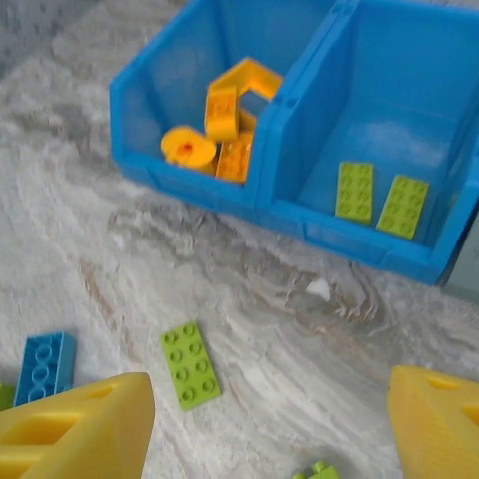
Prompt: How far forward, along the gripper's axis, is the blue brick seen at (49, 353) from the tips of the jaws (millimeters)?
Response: 176 millimeters

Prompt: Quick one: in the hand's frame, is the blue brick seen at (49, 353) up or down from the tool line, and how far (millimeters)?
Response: 146 millimeters down

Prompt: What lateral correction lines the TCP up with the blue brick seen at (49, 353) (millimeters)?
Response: 175 millimeters left

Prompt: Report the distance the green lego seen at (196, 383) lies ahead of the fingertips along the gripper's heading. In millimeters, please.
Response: 153 millimeters

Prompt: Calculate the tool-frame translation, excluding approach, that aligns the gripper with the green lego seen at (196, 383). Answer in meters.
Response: 0.053 meters left / 0.155 meters down

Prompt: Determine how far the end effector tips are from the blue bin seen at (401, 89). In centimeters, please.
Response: 41.7 centimeters

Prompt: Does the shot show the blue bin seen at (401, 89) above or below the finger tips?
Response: above

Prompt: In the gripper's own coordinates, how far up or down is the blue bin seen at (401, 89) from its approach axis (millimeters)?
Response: 40 millimeters up

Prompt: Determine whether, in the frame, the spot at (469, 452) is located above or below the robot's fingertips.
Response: below

